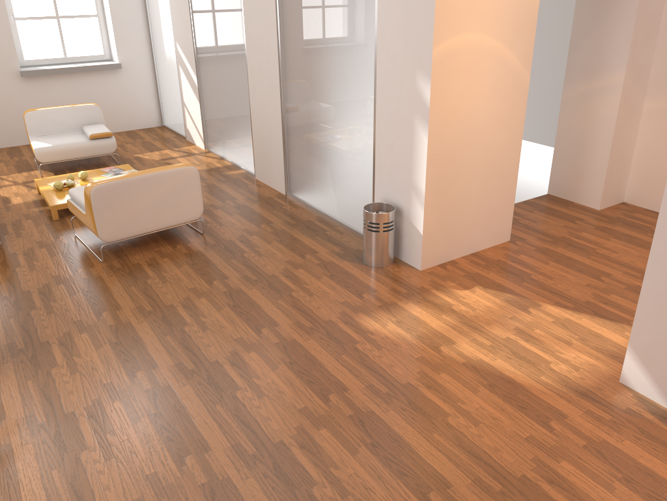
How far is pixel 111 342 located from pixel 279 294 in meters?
1.16

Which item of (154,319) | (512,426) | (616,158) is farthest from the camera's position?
(616,158)

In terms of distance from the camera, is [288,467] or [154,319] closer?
[288,467]

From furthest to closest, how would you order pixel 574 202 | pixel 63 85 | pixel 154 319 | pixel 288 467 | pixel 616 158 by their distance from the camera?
pixel 63 85 > pixel 574 202 > pixel 616 158 > pixel 154 319 > pixel 288 467

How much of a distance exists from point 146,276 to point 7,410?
1556mm

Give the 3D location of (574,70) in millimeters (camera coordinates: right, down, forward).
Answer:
(2257, -1683, 5417)

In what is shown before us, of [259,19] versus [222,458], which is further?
[259,19]

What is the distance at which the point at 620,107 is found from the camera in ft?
16.9

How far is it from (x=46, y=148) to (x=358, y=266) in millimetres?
4336

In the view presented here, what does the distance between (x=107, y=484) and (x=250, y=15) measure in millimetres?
4653

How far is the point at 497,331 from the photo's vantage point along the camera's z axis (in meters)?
3.66

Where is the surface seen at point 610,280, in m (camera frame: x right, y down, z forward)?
(2.03, 0.22, 4.25)

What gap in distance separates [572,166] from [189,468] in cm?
464

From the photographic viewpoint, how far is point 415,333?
3654 mm

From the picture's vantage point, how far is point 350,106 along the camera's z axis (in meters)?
4.73

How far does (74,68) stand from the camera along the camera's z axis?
321 inches

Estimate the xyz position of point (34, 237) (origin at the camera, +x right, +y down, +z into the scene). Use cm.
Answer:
(-266, -11, 514)

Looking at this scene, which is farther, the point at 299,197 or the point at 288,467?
the point at 299,197

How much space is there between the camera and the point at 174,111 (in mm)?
8540

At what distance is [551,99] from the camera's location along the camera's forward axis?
24.7 feet

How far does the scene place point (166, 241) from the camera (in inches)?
198

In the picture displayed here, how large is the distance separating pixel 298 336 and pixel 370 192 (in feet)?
5.33

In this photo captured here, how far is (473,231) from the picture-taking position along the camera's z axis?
463cm
